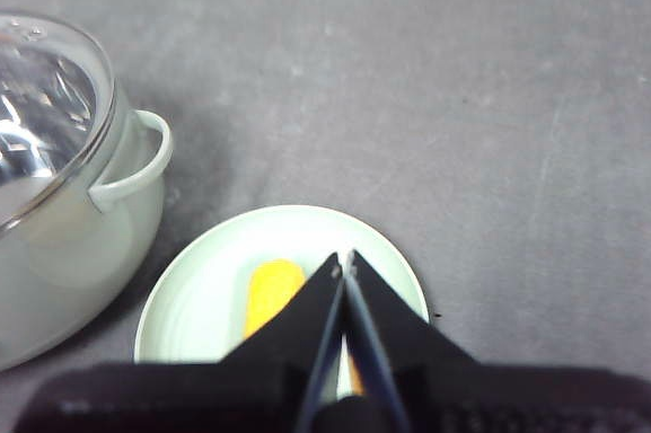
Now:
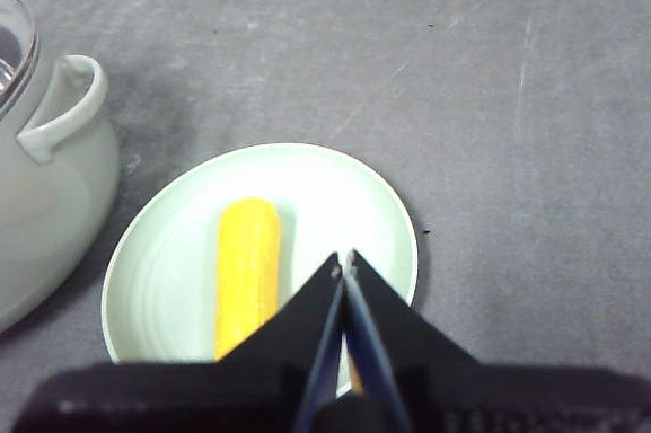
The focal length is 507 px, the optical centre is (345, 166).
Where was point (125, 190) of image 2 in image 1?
[164, 224]
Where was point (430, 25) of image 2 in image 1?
[464, 100]
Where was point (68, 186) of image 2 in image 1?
[122, 232]
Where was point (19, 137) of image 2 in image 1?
[91, 190]
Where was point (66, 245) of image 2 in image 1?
[110, 283]
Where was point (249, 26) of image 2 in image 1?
[294, 71]
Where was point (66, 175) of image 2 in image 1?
[122, 222]
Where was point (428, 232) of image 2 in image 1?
[439, 316]
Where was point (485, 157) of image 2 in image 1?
[500, 247]
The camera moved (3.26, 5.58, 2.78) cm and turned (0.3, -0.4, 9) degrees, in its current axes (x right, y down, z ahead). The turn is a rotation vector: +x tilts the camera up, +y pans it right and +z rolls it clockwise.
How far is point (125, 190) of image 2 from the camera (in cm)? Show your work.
Same point in image 1: (164, 224)
Lens distortion: small
With the camera's turn undone = (164, 224) rotated by (-0.3, 0.4, -9) degrees = (179, 254)
Disparity in y = 254 - 190 = 64 px
Pixels from centre = 254 - 166 = 88 px
Depth = (focal length * move down - pixels from centre * move ahead) / disparity = (507 * 5.58 - 88 * 2.78) / 64 = (2829.06 - 244.64) / 64 = 2584.42 / 64 = 40.4 cm
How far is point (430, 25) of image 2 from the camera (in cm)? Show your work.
Same point in image 1: (464, 100)
Lens distortion: small
With the camera's turn undone = (464, 100) rotated by (-0.3, 0.4, -9) degrees = (456, 84)
Disparity in y = 84 - 25 = 59 px
Pixels from centre = 84 - 166 = -82 px
Depth = (focal length * move down - pixels from centre * move ahead) / disparity = (507 * 5.58 - (-82) * 2.78) / 59 = (2829.06 - (-227.96)) / 59 = 3057.02 / 59 = 51.8 cm
